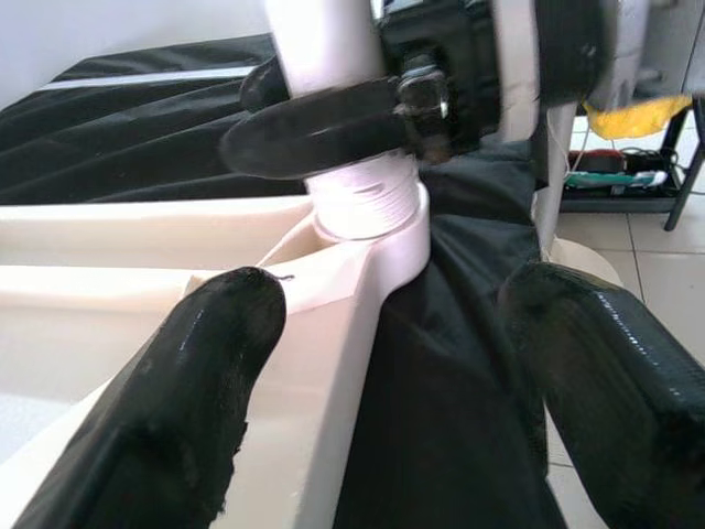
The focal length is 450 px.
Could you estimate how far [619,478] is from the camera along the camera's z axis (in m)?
0.064

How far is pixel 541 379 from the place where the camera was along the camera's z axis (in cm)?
8.6

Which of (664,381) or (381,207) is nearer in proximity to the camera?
(664,381)

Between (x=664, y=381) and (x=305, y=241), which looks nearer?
(x=664, y=381)

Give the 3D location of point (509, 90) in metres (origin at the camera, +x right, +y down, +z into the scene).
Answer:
(0.049, -0.055, 0.142)

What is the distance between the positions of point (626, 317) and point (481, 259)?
195 millimetres

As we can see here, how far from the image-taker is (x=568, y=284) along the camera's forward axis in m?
0.077

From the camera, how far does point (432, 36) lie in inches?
5.42

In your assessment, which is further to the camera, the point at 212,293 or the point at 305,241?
the point at 305,241

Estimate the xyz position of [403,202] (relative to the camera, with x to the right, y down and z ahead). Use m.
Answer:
(0.022, -0.029, 0.208)

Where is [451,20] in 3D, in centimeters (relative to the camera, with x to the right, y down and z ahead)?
(2.9, -7.3, 13.4)

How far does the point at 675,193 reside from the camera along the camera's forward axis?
0.974 meters

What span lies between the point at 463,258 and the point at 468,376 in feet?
0.266

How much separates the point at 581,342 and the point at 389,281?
0.547 ft

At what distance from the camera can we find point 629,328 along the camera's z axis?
65mm

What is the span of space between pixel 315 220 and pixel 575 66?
0.443 ft

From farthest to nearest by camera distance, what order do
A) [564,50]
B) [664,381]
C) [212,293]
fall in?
[564,50] → [212,293] → [664,381]

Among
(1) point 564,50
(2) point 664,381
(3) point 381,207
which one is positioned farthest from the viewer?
(3) point 381,207

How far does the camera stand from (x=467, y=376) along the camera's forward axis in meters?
0.202

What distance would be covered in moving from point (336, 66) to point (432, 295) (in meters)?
0.138

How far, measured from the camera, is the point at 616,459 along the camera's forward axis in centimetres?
6.4

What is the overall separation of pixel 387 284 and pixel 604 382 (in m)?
0.173

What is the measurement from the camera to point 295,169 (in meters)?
0.157
